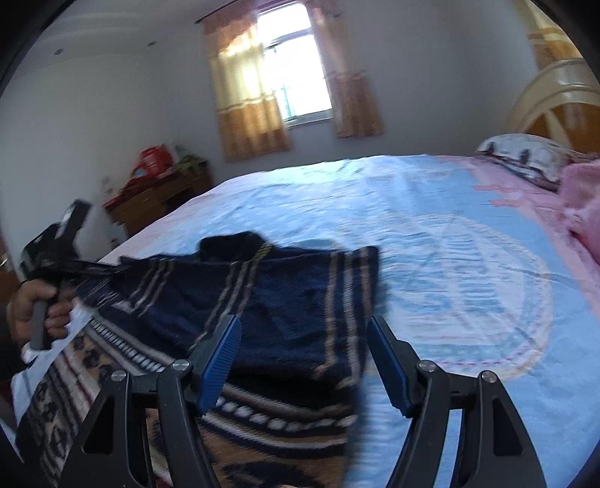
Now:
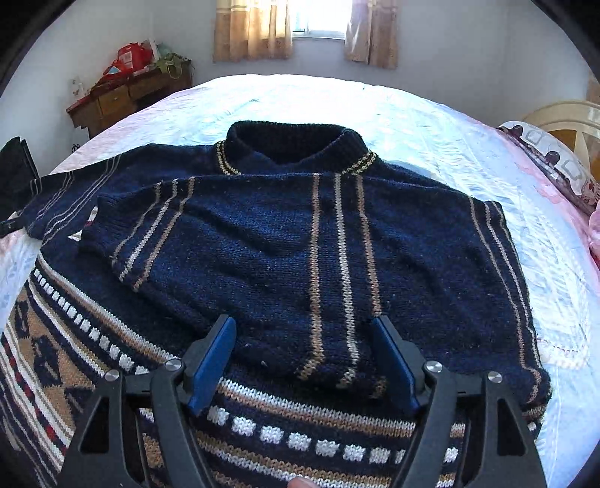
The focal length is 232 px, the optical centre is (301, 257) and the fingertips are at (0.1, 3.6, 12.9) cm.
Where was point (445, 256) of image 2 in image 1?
[288, 300]
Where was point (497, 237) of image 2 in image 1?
[351, 276]
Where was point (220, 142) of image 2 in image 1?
[198, 251]
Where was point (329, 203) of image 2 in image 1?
[234, 280]
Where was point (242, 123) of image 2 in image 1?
[205, 239]
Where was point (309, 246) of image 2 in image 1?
[216, 304]
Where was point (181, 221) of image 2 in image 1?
[165, 289]
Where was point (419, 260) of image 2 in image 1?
[266, 305]
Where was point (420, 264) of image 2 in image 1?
[266, 307]
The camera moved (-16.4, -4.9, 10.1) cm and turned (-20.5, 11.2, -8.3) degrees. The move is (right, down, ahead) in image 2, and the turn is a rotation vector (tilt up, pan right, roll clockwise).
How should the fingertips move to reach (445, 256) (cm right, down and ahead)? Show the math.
In image 1: (288, 300)
Lens distortion: too large to triangulate
Estimated depth ≈ 13.8 cm
Right of the camera ≈ 9.9 cm
Down from the camera ≈ -0.1 cm
From the fingertips = (right, down, depth) - fingertips = (9.9, -0.1, 13.8) - (0.1, 3.6, 12.9) = (9.8, -3.7, 0.9) cm
Between the fingers? no
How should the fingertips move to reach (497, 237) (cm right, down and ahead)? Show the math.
In image 1: (351, 276)
Lens distortion: too large to triangulate
Estimated depth ≈ 14.9 cm
Right of the camera ≈ 17.3 cm
Down from the camera ≈ -1.8 cm
From the fingertips = (right, down, depth) - fingertips = (17.3, -1.8, 14.9) - (0.1, 3.6, 12.9) = (17.2, -5.4, 2.0) cm
Between the fingers? no
